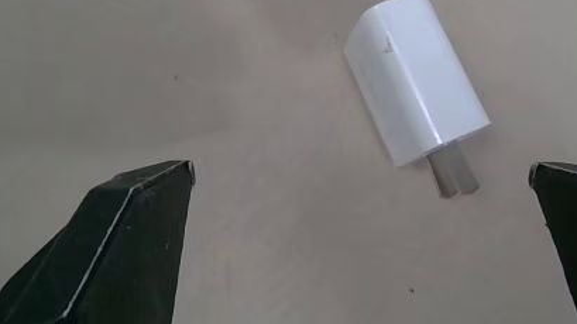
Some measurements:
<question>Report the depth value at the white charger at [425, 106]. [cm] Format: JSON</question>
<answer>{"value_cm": 16.1}</answer>
